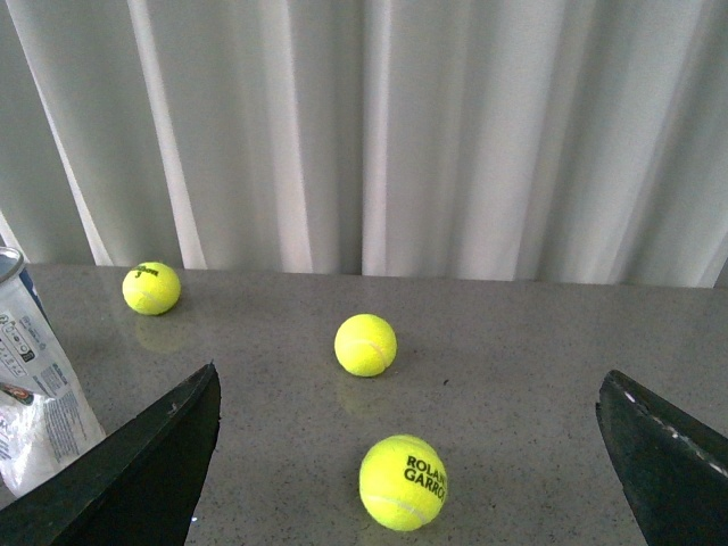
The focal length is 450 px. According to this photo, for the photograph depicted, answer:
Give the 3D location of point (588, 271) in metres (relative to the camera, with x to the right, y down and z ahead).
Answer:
(0.349, -0.011, 0.702)

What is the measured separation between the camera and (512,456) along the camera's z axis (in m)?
0.414

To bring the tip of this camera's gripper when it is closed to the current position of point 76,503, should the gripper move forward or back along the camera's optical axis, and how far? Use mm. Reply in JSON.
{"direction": "back", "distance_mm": 40}

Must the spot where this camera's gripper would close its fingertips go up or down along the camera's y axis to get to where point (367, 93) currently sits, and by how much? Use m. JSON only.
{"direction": "up", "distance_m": 0.256}

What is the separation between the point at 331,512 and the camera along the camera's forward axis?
1.199 feet

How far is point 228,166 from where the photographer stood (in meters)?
0.658

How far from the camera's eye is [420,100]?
0.574m

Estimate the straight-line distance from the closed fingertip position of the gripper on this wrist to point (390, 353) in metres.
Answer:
0.398

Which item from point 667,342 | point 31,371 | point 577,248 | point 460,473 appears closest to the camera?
point 31,371

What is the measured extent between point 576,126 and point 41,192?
0.798 meters

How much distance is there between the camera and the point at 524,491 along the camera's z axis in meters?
0.383

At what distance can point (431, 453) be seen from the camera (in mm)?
355

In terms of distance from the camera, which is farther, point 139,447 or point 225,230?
point 225,230

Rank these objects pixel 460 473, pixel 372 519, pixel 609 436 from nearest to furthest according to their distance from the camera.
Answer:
pixel 609 436 < pixel 372 519 < pixel 460 473

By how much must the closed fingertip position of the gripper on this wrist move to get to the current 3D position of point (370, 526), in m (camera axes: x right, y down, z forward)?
(-0.003, 0.173, 0.255)

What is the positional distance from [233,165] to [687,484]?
0.667 meters

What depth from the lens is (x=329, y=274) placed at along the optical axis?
718mm

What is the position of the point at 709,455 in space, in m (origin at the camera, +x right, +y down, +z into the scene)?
(0.055, 0.028, 0.071)

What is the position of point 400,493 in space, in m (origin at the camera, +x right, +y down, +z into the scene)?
(0.027, 0.156, 0.327)

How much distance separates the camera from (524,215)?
2.123 feet

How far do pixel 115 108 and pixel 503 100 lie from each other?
1.724 feet

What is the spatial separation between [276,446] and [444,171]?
0.431m

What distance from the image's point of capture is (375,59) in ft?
1.778

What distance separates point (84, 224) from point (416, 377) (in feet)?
1.822

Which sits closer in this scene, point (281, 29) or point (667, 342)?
point (281, 29)

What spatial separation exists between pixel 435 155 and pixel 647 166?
0.920ft

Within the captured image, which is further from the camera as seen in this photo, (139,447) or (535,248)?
(535,248)
